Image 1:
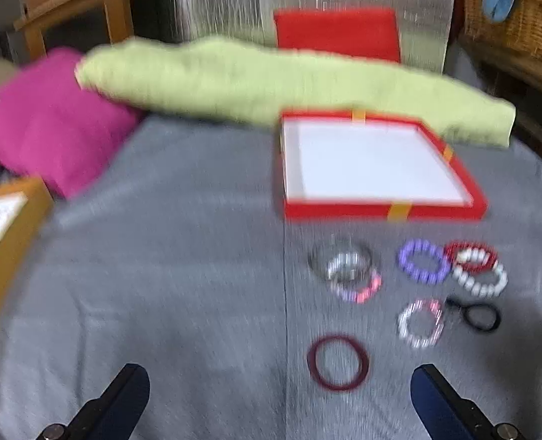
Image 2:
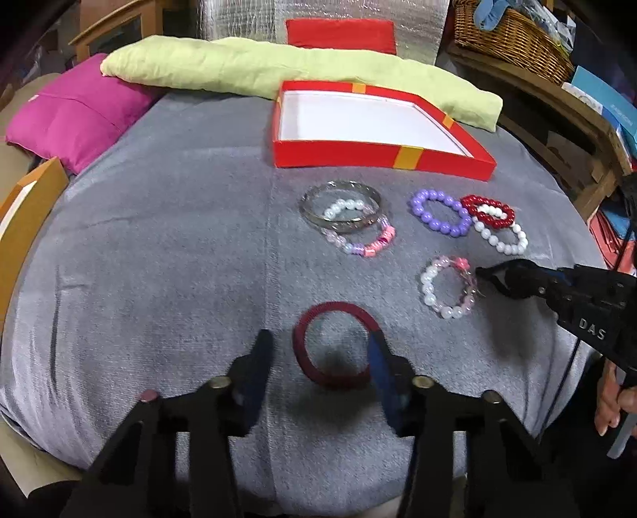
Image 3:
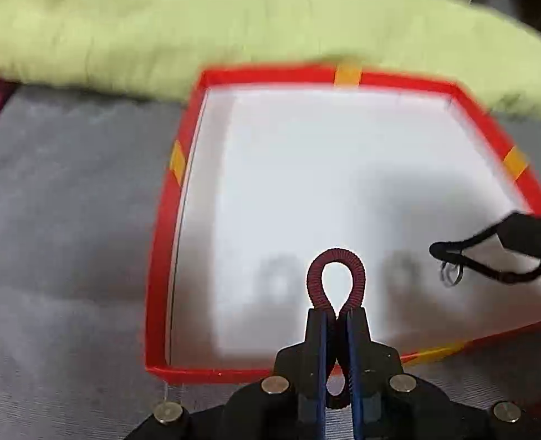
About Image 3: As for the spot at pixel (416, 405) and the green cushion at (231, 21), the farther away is the green cushion at (231, 21).
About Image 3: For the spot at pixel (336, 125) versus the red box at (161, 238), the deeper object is the spot at pixel (336, 125).
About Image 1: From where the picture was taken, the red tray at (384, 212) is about 0.34 metres away.
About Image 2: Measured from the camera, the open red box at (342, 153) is 0.21 metres away.
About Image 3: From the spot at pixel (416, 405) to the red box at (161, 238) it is 0.16 metres.
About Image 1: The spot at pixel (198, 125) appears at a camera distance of 0.56 metres.
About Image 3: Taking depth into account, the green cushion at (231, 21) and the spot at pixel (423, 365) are 0.31 metres apart.
